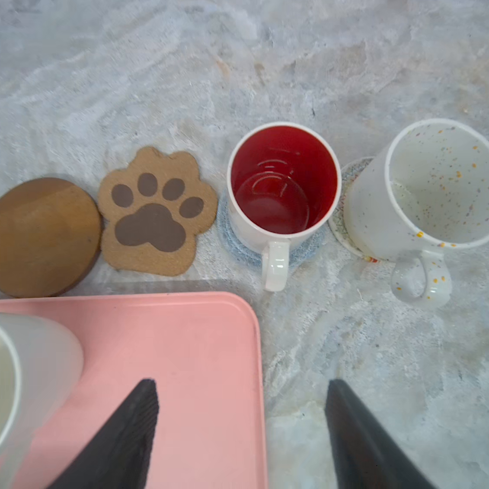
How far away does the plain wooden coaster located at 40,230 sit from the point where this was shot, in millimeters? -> 273 mm
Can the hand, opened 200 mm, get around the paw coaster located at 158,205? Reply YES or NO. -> YES
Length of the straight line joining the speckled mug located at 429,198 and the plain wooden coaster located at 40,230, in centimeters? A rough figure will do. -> 36 cm
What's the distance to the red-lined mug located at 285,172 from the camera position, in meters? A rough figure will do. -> 0.28 m
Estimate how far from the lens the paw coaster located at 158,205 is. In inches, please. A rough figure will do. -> 11 in
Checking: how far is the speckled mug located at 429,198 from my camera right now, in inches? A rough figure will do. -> 11 in
